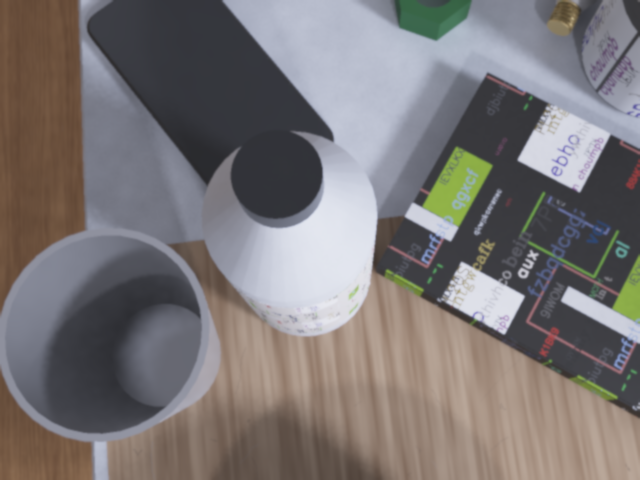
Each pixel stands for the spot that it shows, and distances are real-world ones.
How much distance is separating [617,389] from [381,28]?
0.229 m

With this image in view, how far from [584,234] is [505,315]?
0.190ft

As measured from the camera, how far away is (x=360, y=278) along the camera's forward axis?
341 mm

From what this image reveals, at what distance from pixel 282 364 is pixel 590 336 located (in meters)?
0.154

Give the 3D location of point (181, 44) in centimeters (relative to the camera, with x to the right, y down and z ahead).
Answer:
(-7.7, -10.8, 45.6)

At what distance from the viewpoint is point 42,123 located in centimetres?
139.0

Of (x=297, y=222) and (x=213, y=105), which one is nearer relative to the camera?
(x=297, y=222)

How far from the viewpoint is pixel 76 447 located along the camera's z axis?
4.164ft

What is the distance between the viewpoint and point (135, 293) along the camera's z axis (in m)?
0.404

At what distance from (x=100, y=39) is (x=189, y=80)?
57mm

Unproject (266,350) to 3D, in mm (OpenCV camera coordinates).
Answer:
(-28, 57, 425)

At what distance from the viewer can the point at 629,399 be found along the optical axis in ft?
1.296

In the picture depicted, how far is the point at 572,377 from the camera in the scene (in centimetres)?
40.6

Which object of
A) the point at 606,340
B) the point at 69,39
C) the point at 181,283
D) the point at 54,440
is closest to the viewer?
the point at 181,283

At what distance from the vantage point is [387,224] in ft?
1.435

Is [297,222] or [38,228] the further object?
[38,228]

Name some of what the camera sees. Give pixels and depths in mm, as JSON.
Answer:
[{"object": "bottle", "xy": [293, 229], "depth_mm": 282}]

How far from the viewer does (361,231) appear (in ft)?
1.004
